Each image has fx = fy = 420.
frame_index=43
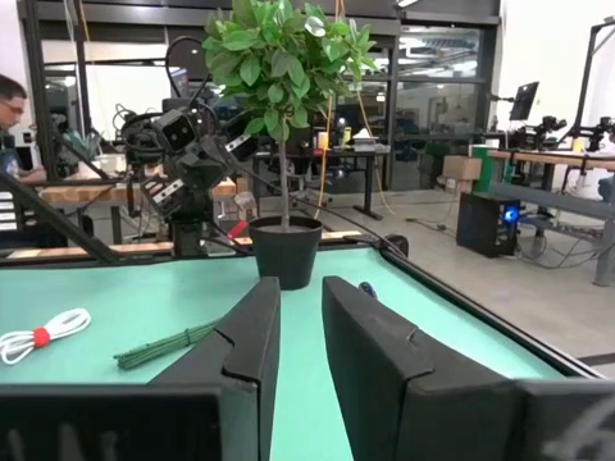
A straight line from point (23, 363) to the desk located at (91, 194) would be 127.1 centimetres long.
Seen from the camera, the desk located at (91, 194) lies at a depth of 154.1 centimetres.
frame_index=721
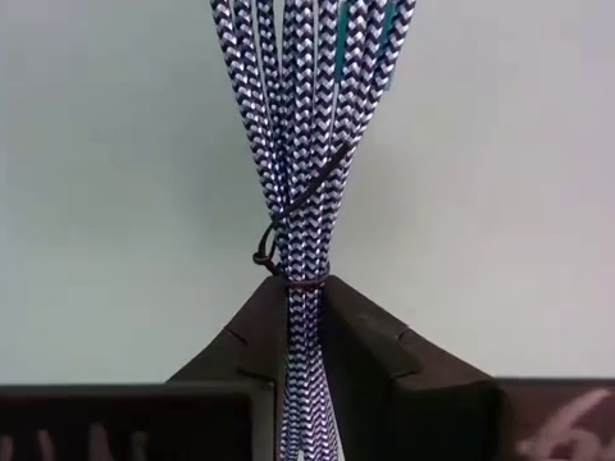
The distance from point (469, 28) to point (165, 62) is 9.6 centimetres.
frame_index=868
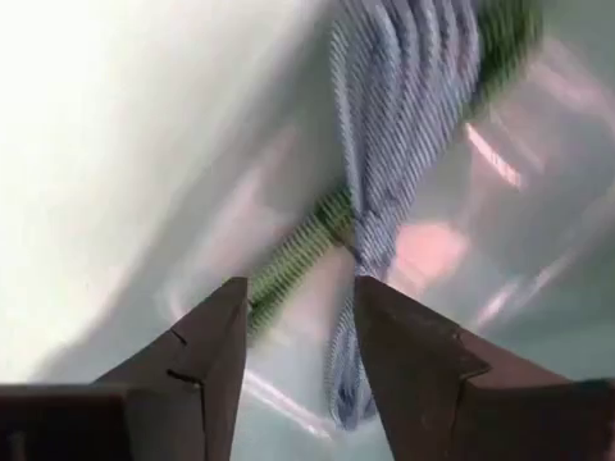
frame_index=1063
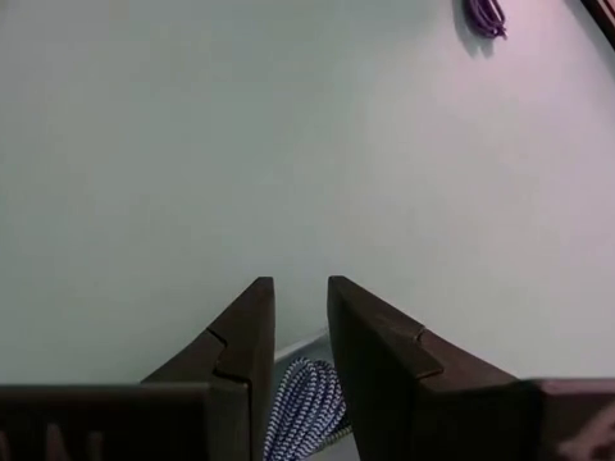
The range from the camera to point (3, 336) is 21.8 centimetres.
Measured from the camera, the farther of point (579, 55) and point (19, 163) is point (579, 55).
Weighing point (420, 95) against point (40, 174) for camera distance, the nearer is point (40, 174).
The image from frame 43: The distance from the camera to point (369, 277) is 69.2 centimetres.
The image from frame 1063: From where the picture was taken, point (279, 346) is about 26.0 centimetres away.
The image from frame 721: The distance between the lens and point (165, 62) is 12.4 centimetres.
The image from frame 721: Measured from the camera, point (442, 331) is 17.2 centimetres away.
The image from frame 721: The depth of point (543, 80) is 14.4 centimetres.
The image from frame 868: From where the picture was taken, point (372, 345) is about 9.3 centimetres away.
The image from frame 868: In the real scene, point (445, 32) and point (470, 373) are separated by 10.4 centimetres, point to point.
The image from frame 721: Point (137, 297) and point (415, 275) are 10.4 centimetres apart.
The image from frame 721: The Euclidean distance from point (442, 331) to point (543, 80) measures 9.8 centimetres.
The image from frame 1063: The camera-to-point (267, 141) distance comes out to 30.1 centimetres.
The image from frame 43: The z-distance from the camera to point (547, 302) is 264.2 centimetres.
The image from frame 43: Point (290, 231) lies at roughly 65.9 centimetres from the camera.
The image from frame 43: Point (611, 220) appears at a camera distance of 296.9 centimetres.
